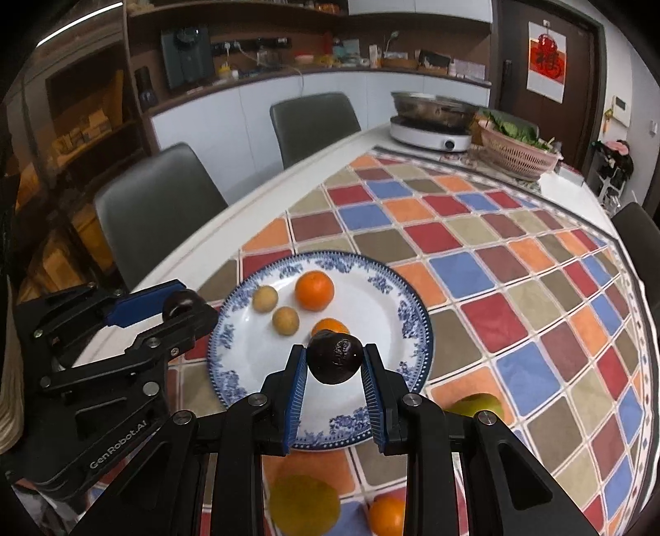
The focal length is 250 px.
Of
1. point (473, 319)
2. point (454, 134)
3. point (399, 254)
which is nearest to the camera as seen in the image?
point (473, 319)

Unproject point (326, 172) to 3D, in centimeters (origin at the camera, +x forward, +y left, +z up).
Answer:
(50.2, 1.5, 23.7)

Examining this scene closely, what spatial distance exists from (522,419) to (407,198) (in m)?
0.37

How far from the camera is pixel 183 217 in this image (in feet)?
2.13

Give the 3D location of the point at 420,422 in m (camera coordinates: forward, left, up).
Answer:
(0.064, -0.025, -0.041)

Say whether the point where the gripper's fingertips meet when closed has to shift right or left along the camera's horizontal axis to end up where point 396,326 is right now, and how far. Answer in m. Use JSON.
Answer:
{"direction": "right", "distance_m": 0.059}

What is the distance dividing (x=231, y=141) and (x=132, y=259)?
59.3cm

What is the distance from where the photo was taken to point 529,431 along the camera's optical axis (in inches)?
5.98

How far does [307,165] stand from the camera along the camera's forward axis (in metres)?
0.54

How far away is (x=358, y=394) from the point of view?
0.653 ft

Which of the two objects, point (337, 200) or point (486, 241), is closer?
point (486, 241)

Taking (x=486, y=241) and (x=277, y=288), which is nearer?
(x=277, y=288)

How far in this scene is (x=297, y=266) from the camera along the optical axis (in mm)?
297

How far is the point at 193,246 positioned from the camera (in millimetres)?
364

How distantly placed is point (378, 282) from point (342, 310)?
5.1 centimetres

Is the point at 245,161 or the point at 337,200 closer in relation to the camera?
the point at 337,200

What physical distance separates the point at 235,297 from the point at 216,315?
135 mm

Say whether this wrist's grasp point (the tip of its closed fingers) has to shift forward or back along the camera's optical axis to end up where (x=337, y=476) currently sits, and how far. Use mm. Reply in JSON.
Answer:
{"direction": "forward", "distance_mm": 26}

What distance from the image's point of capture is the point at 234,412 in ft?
0.22

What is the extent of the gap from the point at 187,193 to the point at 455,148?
0.77 meters

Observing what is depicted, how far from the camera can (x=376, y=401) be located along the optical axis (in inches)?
3.14

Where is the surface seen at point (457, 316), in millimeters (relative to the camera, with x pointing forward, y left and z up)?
(246, -131, -34)

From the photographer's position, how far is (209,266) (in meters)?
0.32

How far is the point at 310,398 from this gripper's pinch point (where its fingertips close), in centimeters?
9.5

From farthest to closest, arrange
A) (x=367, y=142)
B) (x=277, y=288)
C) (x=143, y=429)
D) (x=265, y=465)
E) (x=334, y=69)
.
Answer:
(x=334, y=69) > (x=367, y=142) > (x=277, y=288) > (x=265, y=465) > (x=143, y=429)

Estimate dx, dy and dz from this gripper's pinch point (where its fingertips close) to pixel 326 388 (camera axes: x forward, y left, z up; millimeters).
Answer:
(77, 7, -52)

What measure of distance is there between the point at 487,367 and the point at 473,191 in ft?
1.22
